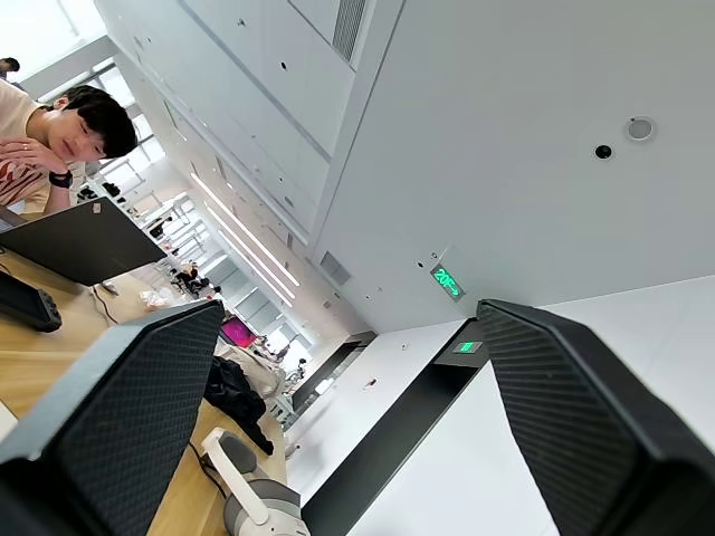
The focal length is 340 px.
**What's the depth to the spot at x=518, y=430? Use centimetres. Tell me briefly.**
Depth: 8.3 cm.

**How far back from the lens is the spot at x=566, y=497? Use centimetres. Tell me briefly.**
Roughly 6.6 cm from the viewpoint.

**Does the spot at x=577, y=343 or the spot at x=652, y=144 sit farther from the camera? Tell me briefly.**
The spot at x=652, y=144, I'd say.

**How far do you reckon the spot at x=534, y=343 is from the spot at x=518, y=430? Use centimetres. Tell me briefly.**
Looks like 2.4 cm.

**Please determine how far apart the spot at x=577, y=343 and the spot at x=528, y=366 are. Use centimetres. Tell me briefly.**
I'd say 1.3 cm.

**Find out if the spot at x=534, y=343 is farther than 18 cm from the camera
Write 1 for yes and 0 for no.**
0

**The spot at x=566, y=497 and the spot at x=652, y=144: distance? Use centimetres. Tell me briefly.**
Looks like 186.4 cm.

